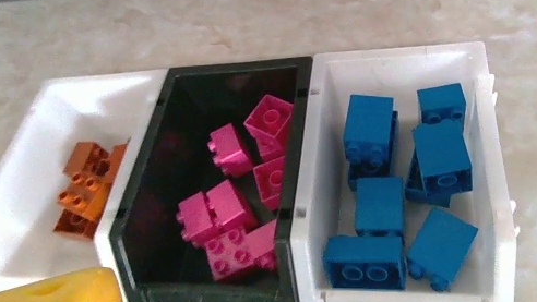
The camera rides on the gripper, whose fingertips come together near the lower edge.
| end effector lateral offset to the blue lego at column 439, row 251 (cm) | 7 right |
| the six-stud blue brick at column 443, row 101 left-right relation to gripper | right |
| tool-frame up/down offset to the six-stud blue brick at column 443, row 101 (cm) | 4 down |
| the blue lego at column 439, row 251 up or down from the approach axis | down |
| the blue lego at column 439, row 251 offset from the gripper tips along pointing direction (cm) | 14 |
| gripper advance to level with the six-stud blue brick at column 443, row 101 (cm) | 21 |
